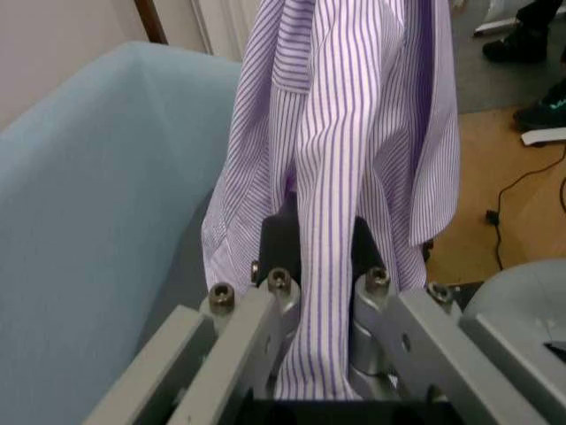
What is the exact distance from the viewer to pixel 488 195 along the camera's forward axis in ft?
3.411

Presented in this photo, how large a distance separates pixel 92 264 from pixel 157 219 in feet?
0.639

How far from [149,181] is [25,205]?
0.895 feet

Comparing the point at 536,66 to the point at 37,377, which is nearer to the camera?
the point at 37,377

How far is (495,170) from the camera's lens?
3.568 feet

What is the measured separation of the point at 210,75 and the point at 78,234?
1.307 ft

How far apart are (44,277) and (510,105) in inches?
65.70

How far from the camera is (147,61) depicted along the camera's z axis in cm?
73.0

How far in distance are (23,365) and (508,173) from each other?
1444 mm

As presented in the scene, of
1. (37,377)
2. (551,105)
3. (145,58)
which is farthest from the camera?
(551,105)

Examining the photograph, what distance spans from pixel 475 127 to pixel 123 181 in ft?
4.473

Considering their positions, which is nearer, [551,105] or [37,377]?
[37,377]

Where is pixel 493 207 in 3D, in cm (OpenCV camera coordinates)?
(76.0, -1.5, 101.0)

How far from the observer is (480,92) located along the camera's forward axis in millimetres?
1341

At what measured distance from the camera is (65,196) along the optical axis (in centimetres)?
52.6

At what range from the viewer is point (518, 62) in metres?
1.375

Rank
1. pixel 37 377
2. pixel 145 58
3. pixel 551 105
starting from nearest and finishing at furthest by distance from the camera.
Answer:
pixel 37 377 → pixel 145 58 → pixel 551 105

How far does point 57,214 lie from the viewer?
0.513m

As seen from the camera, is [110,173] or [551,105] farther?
[551,105]

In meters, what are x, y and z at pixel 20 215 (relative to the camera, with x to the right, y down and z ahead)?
(-0.423, 0.003, 0.459)

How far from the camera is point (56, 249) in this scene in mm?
507

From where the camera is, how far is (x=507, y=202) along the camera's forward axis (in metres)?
1.006

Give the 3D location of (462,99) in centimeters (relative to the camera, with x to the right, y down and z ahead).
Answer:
(87.6, -41.1, 136.4)
